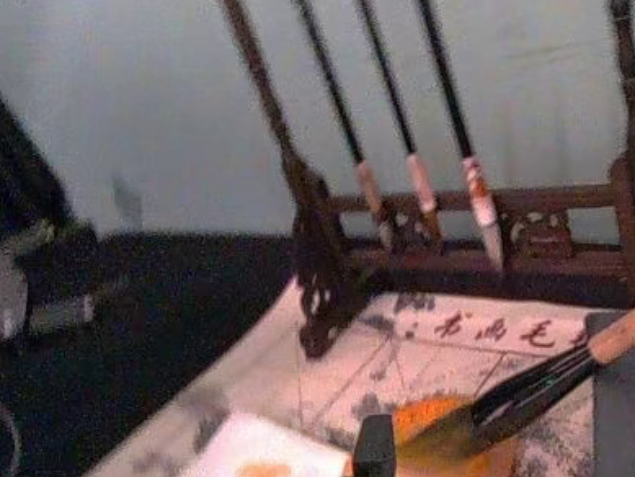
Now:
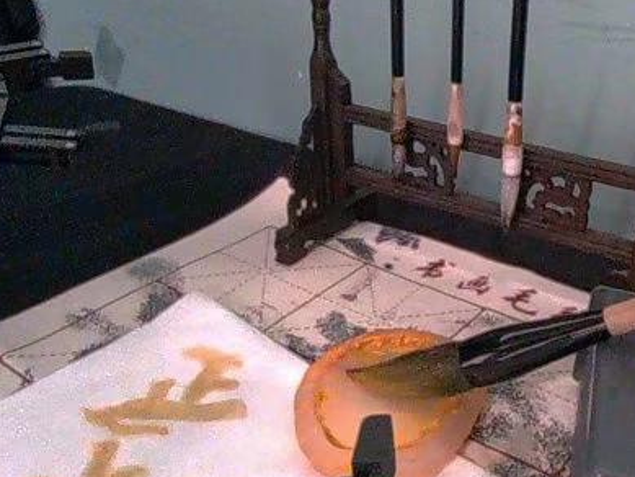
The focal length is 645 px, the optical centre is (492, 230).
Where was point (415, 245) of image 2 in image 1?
[431, 305]
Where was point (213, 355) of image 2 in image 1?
[263, 468]
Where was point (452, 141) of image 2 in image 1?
[426, 207]
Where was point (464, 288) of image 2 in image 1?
[482, 337]
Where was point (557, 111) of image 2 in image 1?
[528, 140]
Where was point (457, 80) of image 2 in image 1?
[413, 150]
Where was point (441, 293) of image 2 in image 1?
[462, 348]
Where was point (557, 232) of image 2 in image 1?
[550, 263]
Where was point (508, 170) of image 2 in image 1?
[483, 221]
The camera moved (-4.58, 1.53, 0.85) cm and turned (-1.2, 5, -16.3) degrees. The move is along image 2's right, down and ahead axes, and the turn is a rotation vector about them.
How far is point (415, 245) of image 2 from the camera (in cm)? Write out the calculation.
Match in image 1: (431, 305)
Lens distortion: small
With the camera's turn undone = (431, 305) rotated by (1.2, -5, 16.3) degrees = (358, 264)
Shift in x = 358 - 415 = -57 px
Pixels from centre = 358 - 492 = -134 px
Depth = (focal length * move right - pixels from centre * move ahead) / shift = (645 * (-4.58) - (-134) * 0.85) / (-57) = (-2954.1 - (-113.9)) / (-57) = -2840.2 / (-57) = 49.8 cm
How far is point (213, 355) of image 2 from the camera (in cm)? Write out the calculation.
Match in image 1: (263, 468)
Lens distortion: small
With the camera's turn undone = (263, 468) rotated by (1.2, -5, 16.3) degrees = (141, 378)
Shift in x = 141 - 213 = -72 px
Pixels from centre = 141 - 492 = -351 px
Depth = (focal length * move right - pixels from centre * move ahead) / shift = (645 * (-4.58) - (-351) * 0.85) / (-72) = (-2954.1 - (-298.35)) / (-72) = -2655.75 / (-72) = 36.9 cm
